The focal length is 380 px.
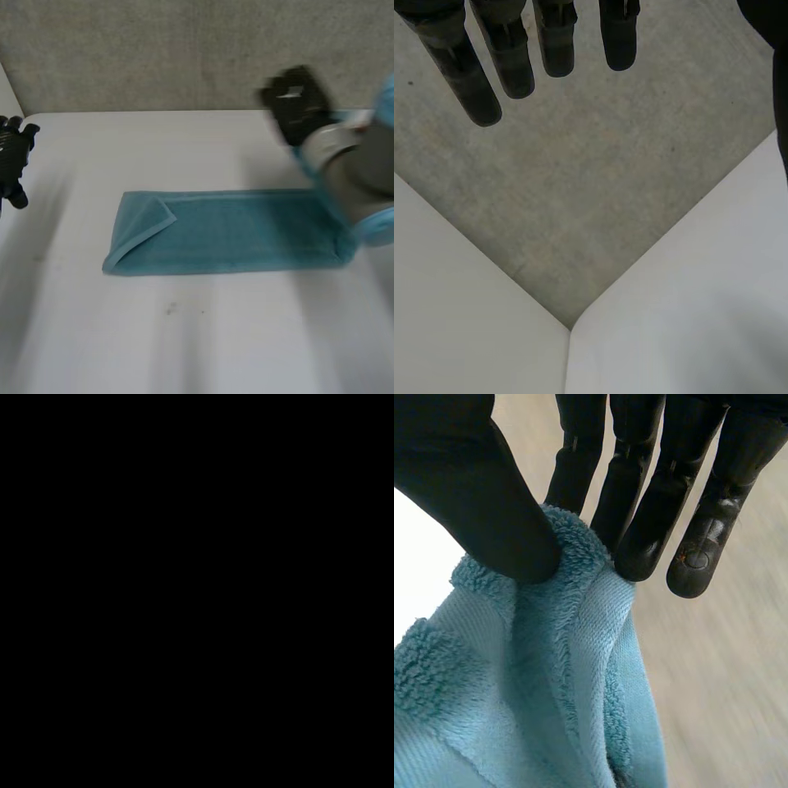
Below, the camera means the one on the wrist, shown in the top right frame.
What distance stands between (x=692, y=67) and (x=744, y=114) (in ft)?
0.399

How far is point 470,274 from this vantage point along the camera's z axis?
570 millimetres

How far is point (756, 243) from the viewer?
392mm

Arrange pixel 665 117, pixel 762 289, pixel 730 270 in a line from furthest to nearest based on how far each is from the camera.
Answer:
pixel 665 117
pixel 730 270
pixel 762 289

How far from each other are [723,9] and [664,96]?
0.172 m

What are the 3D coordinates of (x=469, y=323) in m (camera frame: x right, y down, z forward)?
(-0.148, 0.155, 0.473)

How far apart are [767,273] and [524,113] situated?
457mm

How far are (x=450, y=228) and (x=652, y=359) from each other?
40.4cm

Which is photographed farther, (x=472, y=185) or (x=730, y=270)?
(x=472, y=185)

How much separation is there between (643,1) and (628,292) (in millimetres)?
468

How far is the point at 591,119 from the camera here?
0.637m

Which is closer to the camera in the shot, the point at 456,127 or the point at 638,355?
the point at 638,355

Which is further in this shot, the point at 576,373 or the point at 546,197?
the point at 546,197

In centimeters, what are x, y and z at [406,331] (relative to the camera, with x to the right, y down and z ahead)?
(-18.2, 13.4, 39.0)

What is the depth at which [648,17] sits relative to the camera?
61.2 cm

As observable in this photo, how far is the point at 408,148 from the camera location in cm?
64.7

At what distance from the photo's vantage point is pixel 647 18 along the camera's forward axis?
0.613 metres

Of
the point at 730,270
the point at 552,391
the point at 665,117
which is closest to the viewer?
the point at 730,270

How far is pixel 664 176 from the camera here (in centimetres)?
65.1

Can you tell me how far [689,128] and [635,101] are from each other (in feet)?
0.339

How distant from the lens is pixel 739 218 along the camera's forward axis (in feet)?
1.550

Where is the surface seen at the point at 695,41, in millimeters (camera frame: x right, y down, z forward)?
(175, -259, 617)

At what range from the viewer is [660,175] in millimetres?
651
